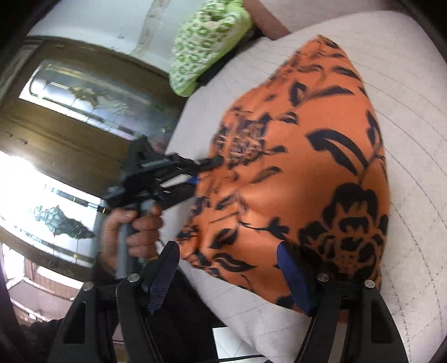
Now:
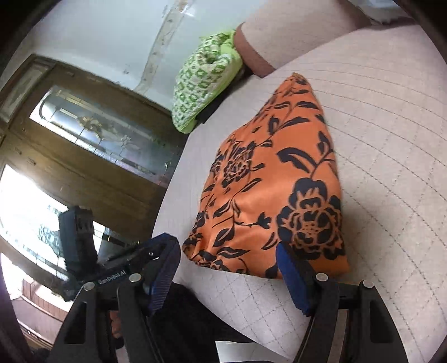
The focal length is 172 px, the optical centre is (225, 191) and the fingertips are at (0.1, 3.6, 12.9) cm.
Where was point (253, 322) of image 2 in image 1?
[257, 335]
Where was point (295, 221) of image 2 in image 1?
[328, 246]
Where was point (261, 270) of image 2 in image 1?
[271, 295]
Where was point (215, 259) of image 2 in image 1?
[211, 266]
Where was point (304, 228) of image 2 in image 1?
[339, 259]
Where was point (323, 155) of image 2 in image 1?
[374, 149]
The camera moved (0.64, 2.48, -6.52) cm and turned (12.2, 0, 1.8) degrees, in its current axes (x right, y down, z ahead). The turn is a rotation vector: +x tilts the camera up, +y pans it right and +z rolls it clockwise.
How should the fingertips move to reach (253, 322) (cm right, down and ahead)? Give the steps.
Same point in image 1: (257, 335)
Lens distortion: too large to triangulate
Estimated depth ~ 16.7 cm
Right of the camera ~ 3.5 cm
Down from the camera ~ 16.5 cm
From the fingertips = (right, down, depth) - fingertips = (3.5, 16.5, 16.7) - (0.1, 3.6, 12.9) = (3.4, 12.9, 3.8) cm
Would the fingertips close on that exact spot? no
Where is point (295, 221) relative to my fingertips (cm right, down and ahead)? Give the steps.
Same point in image 1: (328, 246)
Lens distortion: too large to triangulate
Estimated depth ~ 14.9 cm
Right of the camera ~ 6.5 cm
Down from the camera ~ 2.8 cm
From the fingertips = (right, down, depth) - fingertips = (6.5, 2.8, 14.9) - (0.1, 3.6, 12.9) = (6.4, -0.8, 2.0) cm
Would the fingertips close on that exact spot? no
